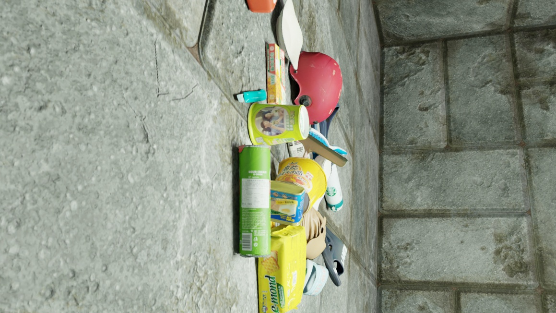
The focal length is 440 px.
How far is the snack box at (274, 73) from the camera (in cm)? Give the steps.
Opposite edges: (275, 43), (275, 104)
Actual size parallel to the image plane: about 16.1 cm
Size in pixels = 104 - 43 = 61 px
Depth = focal length * actual size / size in pixels = 440 * 16.1 / 61 = 116.1 cm
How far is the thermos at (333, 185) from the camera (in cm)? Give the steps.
Opposite edges: (331, 165), (339, 210)
Actual size parallel to the image plane: about 17.0 cm
Size in pixels = sqrt((339 - 331)^2 + (210 - 165)^2) = 46 px
Depth = focal length * actual size / size in pixels = 440 * 17.0 / 46 = 162.6 cm
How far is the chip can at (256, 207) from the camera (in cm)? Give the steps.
Opposite edges: (254, 145), (253, 257)
Actual size parallel to the image plane: about 24.0 cm
Size in pixels = sqrt((254 - 253)^2 + (257 - 145)^2) = 112 px
Depth = focal length * actual size / size in pixels = 440 * 24.0 / 112 = 94.3 cm
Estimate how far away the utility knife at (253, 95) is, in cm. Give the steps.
Opposite edges: (236, 98), (266, 94)
Actual size parallel to the image plane: about 7.0 cm
Size in pixels = sqrt((266 - 236)^2 + (98 - 94)^2) = 30 px
Depth = focal length * actual size / size in pixels = 440 * 7.0 / 30 = 102.7 cm
